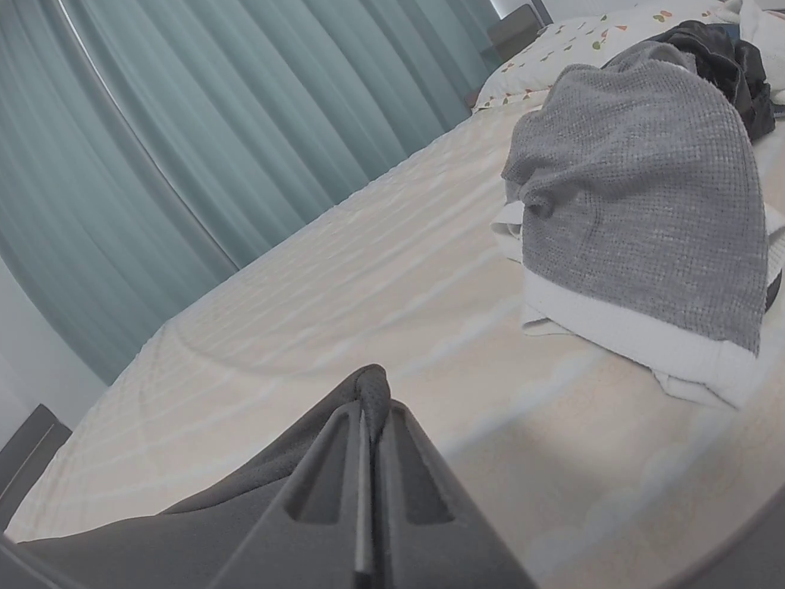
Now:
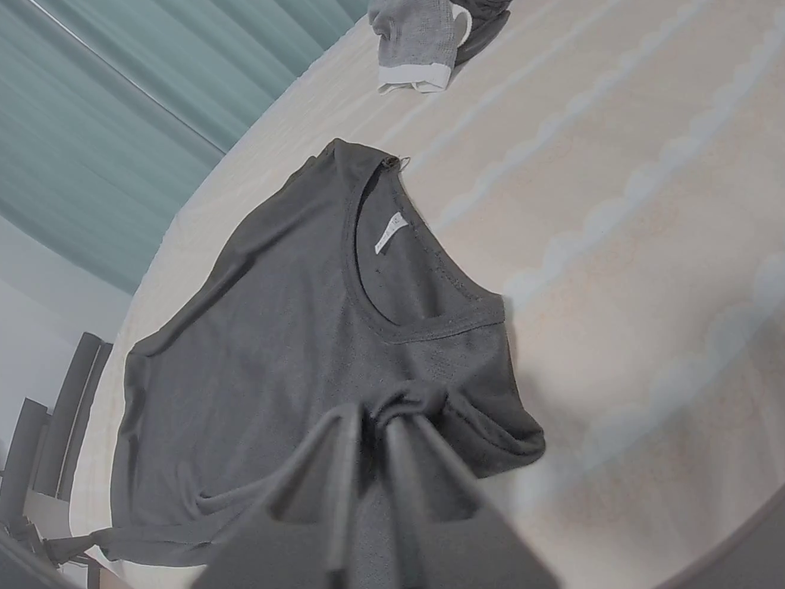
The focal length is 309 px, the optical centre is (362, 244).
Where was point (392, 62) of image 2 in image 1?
[576, 282]
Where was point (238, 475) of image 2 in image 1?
out of view
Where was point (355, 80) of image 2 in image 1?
[441, 259]
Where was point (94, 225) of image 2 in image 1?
[81, 298]
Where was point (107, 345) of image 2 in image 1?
[64, 429]
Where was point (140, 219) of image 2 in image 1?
[131, 309]
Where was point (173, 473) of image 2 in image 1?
out of view
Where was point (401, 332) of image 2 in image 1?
out of view
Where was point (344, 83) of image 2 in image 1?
[416, 255]
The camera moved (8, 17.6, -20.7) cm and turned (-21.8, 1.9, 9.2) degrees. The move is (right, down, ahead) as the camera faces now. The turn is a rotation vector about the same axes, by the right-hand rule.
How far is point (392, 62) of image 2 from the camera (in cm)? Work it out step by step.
Match in image 1: (576, 282)
Lens distortion: too large to triangulate
Depth ≈ 36.5 cm
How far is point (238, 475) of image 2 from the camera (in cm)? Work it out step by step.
Match in image 1: out of view, so can't triangulate
Depth ≈ 18.0 cm
